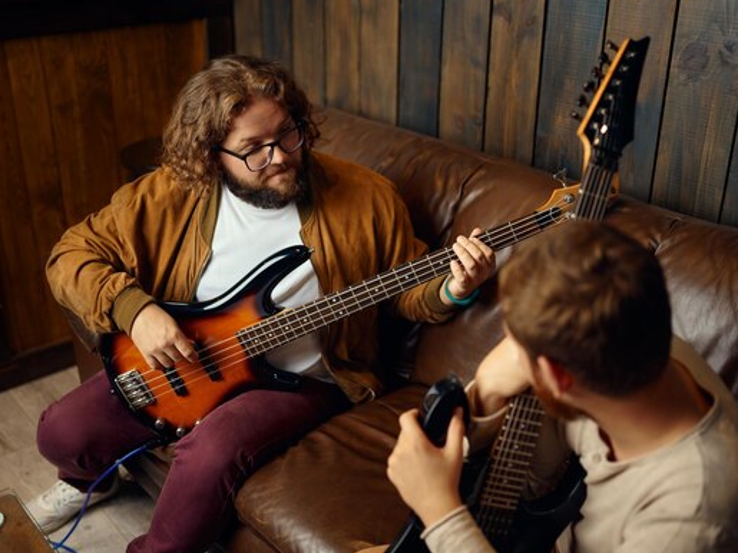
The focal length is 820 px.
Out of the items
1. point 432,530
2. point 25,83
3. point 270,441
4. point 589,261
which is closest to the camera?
point 589,261

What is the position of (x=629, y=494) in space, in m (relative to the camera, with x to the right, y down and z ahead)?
(0.32, 0.26, 0.98)

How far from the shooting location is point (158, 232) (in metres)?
1.79

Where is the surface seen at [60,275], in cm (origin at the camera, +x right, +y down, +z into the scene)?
(-67, 0, 179)

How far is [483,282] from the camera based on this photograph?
5.57ft

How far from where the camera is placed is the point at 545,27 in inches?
73.1

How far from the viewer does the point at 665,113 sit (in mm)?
1692

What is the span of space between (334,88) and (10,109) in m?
0.93

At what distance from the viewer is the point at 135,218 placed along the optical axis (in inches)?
69.3

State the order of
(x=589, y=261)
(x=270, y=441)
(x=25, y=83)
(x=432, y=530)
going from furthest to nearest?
(x=25, y=83), (x=270, y=441), (x=432, y=530), (x=589, y=261)

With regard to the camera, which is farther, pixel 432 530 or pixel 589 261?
pixel 432 530

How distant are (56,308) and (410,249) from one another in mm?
1390

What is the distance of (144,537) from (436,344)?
0.72m

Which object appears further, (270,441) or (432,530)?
(270,441)

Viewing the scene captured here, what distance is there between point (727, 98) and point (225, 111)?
100cm

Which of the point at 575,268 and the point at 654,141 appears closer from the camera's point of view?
the point at 575,268

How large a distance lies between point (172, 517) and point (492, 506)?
2.29 ft

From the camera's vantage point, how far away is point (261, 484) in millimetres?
1549

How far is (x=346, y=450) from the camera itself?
1.61 m

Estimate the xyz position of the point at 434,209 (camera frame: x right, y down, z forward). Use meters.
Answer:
(0.15, -0.15, 1.88)

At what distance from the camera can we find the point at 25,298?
257cm

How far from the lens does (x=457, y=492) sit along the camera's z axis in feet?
3.45

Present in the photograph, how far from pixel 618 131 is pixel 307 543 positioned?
87 cm
